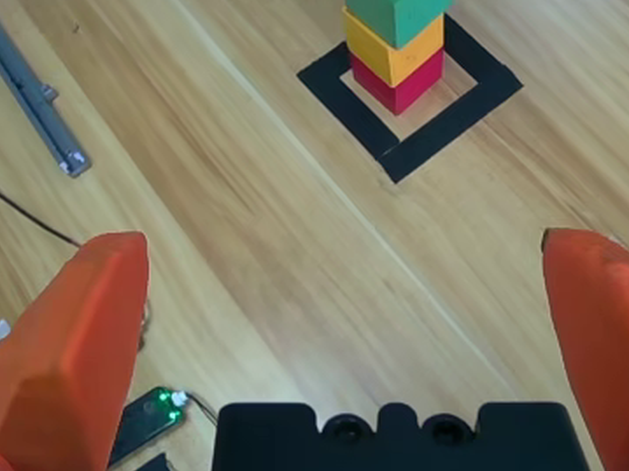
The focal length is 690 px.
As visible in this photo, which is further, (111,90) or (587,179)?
(111,90)

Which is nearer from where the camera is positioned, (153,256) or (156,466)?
(156,466)

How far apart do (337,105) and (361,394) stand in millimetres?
180

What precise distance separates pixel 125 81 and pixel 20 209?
0.361 feet

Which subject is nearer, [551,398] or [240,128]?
[551,398]

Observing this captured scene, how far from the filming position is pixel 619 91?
413 mm

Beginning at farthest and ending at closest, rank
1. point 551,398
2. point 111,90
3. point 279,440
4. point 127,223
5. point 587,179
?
point 111,90
point 127,223
point 587,179
point 551,398
point 279,440

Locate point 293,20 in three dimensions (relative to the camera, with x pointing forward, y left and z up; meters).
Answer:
(0.462, 0.014, 0.146)

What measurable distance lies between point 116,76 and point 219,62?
73 millimetres

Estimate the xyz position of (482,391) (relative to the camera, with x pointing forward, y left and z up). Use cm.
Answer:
(37.3, -9.1, -8.4)

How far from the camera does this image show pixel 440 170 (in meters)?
0.415

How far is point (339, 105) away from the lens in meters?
0.438

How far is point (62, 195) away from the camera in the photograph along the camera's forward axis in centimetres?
44.7

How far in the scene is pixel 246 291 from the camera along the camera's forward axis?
1.344 feet

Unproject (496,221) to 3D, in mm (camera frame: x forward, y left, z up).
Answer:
(401, -106, 8)

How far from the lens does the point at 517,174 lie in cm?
40.7

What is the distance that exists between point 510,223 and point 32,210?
0.990ft

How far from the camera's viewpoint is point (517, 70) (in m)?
0.427

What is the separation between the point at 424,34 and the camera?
367mm

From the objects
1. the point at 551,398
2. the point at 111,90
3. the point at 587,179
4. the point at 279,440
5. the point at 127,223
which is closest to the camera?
the point at 279,440

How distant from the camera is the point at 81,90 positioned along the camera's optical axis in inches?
18.50

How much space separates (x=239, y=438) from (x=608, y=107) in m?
0.393

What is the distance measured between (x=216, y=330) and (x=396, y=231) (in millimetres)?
121
